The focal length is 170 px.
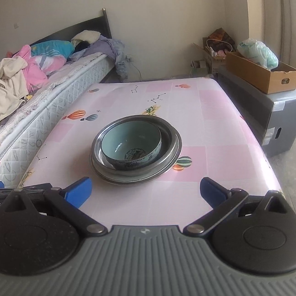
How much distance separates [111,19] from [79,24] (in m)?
0.396

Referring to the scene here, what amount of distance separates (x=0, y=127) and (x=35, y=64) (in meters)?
0.624

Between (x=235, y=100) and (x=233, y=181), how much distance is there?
0.824 m

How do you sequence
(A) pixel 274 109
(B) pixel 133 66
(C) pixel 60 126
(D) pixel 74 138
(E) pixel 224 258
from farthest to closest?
1. (B) pixel 133 66
2. (A) pixel 274 109
3. (C) pixel 60 126
4. (D) pixel 74 138
5. (E) pixel 224 258

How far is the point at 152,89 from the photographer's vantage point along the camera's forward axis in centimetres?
64.8

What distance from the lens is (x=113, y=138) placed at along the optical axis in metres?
0.349

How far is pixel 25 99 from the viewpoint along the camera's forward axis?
78.8cm

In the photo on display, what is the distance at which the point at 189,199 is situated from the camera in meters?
0.284

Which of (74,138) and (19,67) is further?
(19,67)

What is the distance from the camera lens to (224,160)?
1.091 feet

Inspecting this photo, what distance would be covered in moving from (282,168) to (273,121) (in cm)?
33.9

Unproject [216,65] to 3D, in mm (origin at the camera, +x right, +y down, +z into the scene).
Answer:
(668, -781, 1407)

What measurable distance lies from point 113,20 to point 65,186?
194.9 cm

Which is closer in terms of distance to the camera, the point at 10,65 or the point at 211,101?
the point at 211,101

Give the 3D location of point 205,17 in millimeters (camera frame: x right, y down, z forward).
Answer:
(630, -1396, 1372)

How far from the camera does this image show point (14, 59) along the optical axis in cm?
76.7

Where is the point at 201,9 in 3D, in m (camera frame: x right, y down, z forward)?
(0.586, -1.472, 1.314)

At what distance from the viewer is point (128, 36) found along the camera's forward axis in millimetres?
1651

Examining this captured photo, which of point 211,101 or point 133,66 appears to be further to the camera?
point 133,66

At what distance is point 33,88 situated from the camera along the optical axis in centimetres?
88.9

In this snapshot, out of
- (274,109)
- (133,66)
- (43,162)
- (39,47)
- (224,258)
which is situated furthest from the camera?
(133,66)

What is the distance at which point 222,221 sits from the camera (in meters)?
0.063

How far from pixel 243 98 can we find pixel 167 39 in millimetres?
1260
